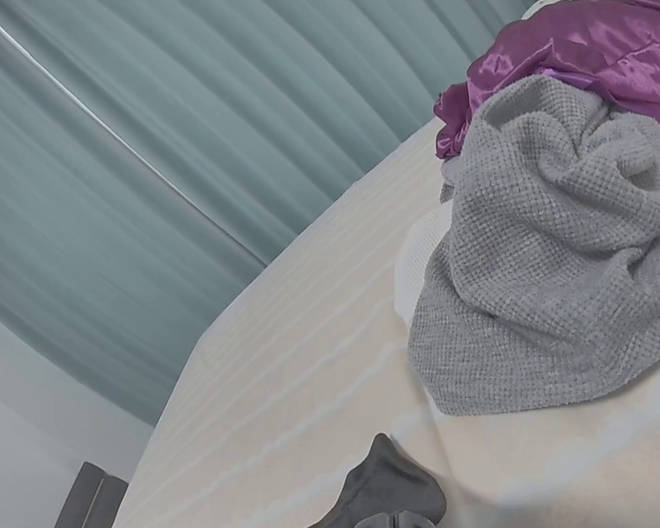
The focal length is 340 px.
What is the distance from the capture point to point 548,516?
0.093 meters

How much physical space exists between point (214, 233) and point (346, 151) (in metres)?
0.673

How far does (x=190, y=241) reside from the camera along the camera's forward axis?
155.2cm

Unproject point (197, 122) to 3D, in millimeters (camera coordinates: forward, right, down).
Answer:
(1330, -533, -572)

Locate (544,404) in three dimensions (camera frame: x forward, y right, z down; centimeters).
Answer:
(12.2, 9.6, 6.0)

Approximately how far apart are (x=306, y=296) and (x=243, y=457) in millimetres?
289

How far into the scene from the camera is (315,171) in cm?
137.9

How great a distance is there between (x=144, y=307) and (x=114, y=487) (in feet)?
3.883

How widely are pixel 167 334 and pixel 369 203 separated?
1.548 meters

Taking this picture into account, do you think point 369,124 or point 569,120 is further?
point 369,124

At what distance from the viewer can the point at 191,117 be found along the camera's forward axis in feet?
4.333

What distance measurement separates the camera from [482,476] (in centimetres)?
13.1

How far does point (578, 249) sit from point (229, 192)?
1.443m

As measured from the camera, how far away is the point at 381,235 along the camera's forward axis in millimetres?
504

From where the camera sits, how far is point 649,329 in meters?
0.098

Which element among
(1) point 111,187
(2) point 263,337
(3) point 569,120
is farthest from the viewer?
(1) point 111,187

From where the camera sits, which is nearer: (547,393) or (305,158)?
(547,393)

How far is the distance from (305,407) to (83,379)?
2504 mm

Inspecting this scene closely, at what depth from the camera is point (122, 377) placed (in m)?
2.013

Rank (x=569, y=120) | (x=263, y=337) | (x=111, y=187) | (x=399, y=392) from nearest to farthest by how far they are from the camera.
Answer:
(x=569, y=120) → (x=399, y=392) → (x=263, y=337) → (x=111, y=187)

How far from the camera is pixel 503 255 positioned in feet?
0.511

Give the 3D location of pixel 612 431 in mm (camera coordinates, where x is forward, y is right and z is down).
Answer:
(99, 119, 65)

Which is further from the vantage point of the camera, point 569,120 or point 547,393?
point 569,120
